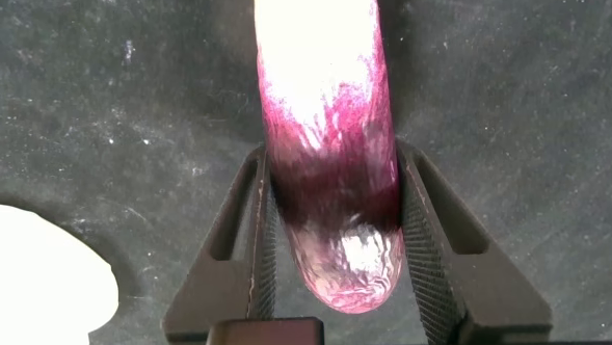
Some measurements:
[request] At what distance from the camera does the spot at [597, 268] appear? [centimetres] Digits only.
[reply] 17
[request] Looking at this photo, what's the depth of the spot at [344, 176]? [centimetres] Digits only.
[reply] 9
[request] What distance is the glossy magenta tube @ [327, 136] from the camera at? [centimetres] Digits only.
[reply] 9
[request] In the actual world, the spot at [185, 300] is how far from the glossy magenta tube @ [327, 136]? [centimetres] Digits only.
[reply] 5
